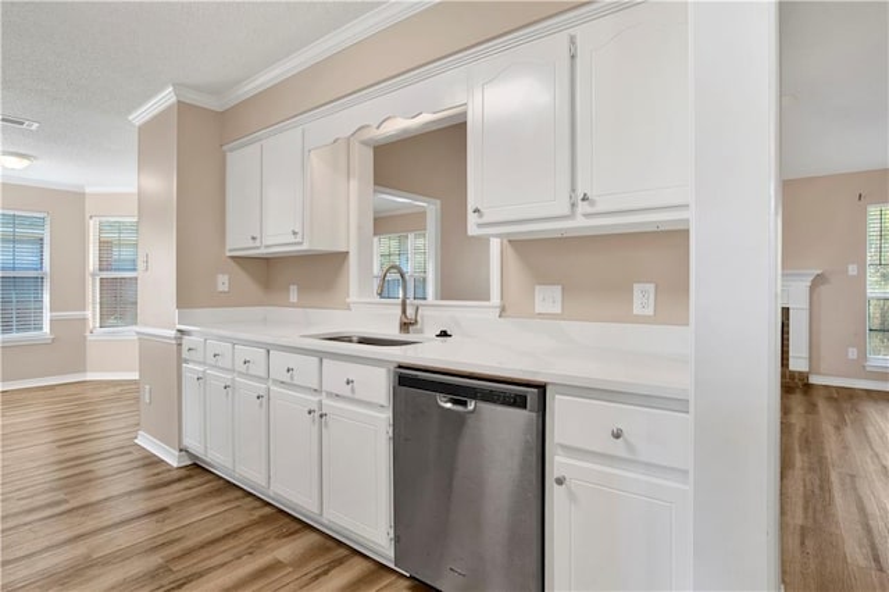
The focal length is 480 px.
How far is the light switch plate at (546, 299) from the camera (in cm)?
211.3
